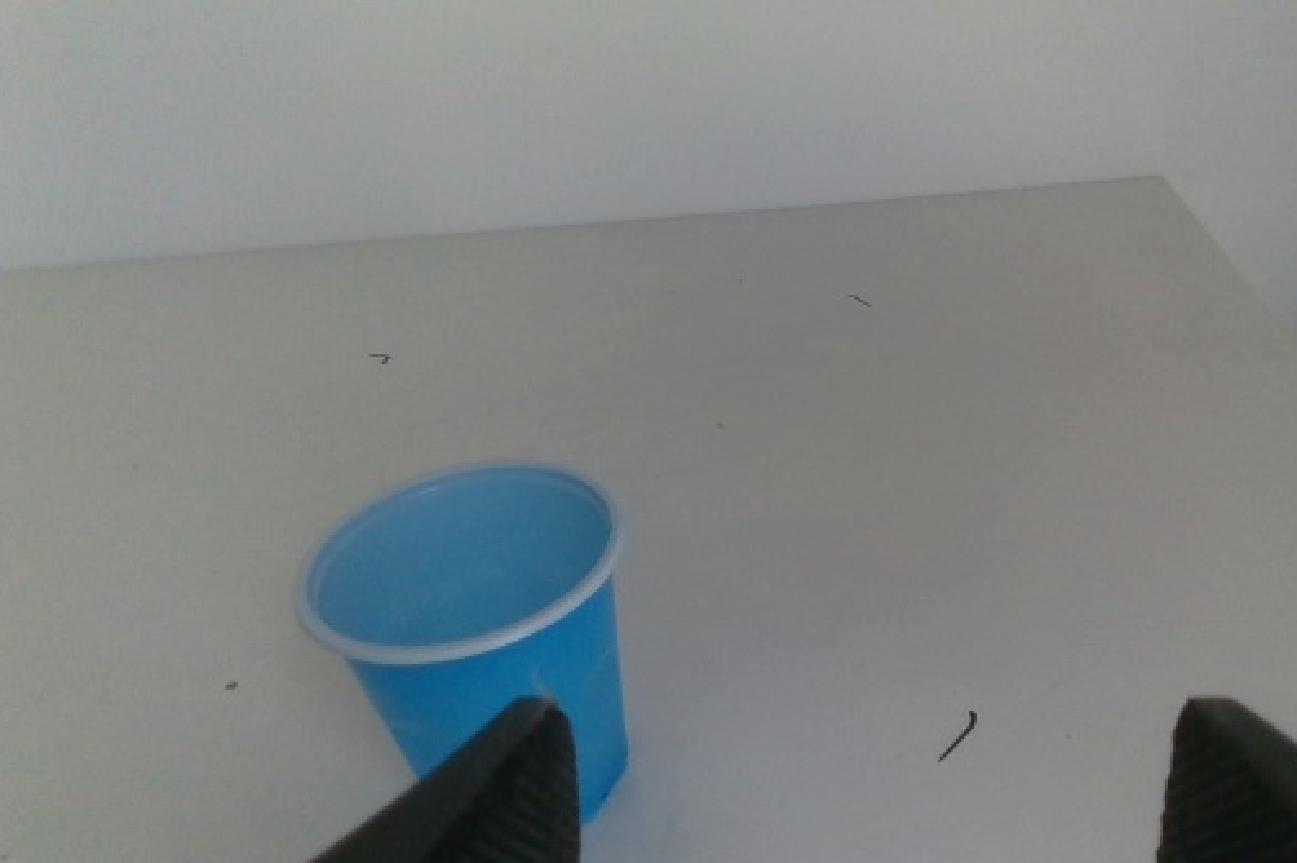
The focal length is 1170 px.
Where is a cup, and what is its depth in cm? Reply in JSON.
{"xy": [453, 592], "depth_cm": 29.5}
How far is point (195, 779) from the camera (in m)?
0.314
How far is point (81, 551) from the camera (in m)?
0.396
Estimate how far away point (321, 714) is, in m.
0.330
